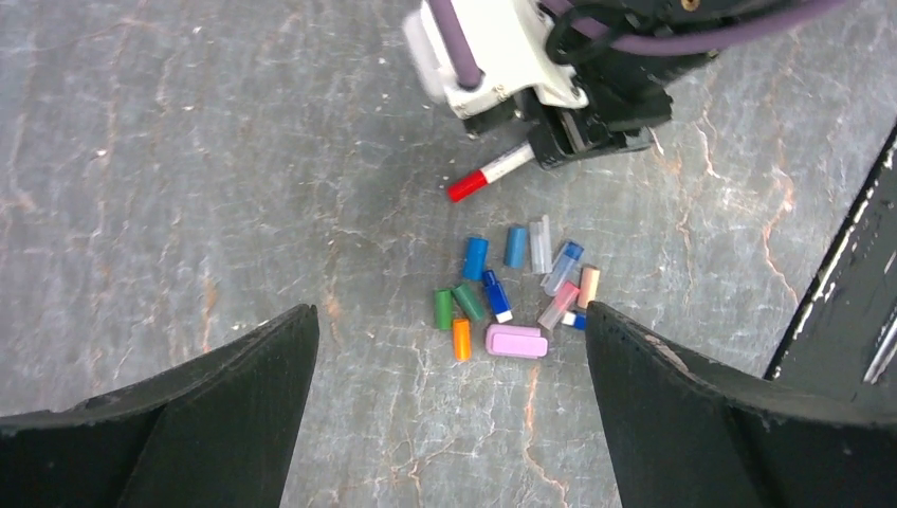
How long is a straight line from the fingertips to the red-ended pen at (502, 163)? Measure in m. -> The red-ended pen at (502, 163) sits 0.213 metres from the gripper's fingertips.
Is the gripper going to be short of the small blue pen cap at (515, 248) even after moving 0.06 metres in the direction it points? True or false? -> true
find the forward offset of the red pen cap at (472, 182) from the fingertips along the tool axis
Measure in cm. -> Only counting the approach direction, the red pen cap at (472, 182) is forward of the fingertip plane by 17.8 centimetres.
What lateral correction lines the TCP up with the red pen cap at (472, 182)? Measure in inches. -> Measured left/right from the fingertips, the red pen cap at (472, 182) sits 0.6 inches right.
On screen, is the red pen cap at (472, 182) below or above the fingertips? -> In the frame, the red pen cap at (472, 182) is above the fingertips.
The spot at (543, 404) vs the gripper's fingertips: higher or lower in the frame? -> The spot at (543, 404) is lower in the frame.
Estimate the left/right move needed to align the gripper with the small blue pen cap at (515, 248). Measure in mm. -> Seen from the wrist camera, the small blue pen cap at (515, 248) is offset from the fingertips by 48 millimetres right.
